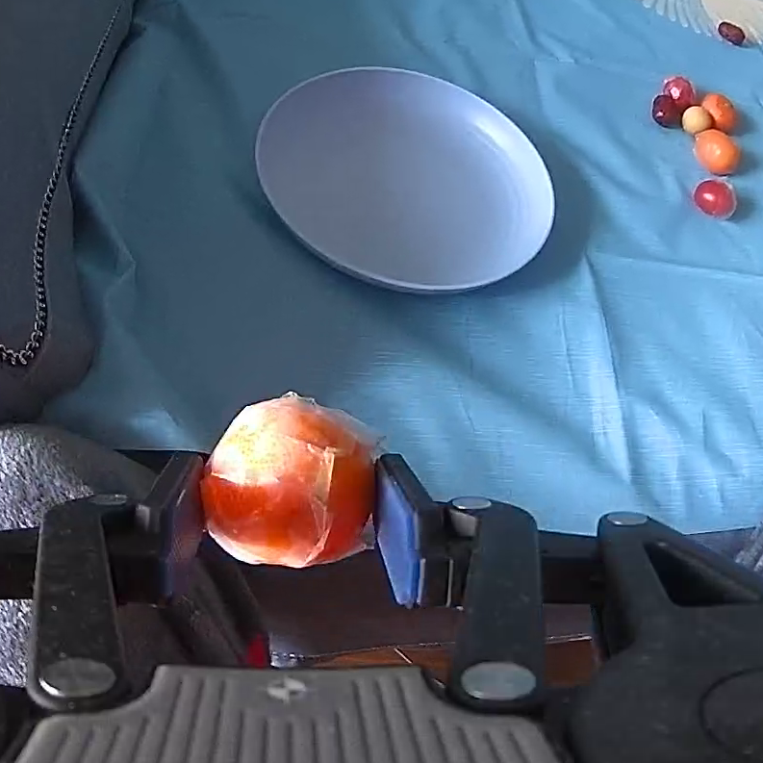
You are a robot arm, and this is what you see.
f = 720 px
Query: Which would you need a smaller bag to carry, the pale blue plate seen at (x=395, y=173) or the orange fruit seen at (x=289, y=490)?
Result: the orange fruit
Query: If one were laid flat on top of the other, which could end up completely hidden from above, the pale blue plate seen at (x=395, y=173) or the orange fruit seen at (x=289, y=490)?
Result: the orange fruit
